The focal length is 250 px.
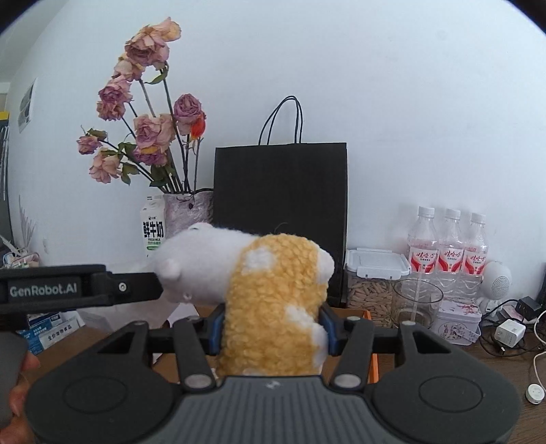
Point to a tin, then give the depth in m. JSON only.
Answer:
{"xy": [456, 323], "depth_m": 0.347}

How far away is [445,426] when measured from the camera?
1.32 inches

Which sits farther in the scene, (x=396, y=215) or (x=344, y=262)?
(x=396, y=215)

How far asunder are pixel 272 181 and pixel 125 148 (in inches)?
13.87

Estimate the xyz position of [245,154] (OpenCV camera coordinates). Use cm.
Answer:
(-5.2, -16.8, 44.1)

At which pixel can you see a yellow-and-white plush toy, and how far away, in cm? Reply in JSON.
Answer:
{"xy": [273, 290], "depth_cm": 11.4}

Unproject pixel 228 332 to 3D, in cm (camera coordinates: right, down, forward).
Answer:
(-1.9, 3.6, 10.2)

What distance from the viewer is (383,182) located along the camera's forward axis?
1.525 ft

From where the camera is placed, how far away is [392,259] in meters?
0.442

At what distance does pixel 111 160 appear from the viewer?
421 millimetres

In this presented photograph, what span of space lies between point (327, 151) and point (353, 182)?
0.133 meters

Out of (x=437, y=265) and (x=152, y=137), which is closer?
(x=152, y=137)

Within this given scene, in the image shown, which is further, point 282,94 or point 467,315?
point 282,94

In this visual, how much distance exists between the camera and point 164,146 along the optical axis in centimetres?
40.4

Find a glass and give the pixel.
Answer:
(416, 301)

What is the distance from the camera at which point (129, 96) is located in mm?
351

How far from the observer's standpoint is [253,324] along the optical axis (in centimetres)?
10.1

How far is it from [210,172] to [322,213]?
0.314 meters

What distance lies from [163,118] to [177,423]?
18.22 inches

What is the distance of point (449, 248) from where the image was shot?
404mm

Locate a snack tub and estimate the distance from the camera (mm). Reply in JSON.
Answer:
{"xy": [372, 283], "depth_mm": 411}
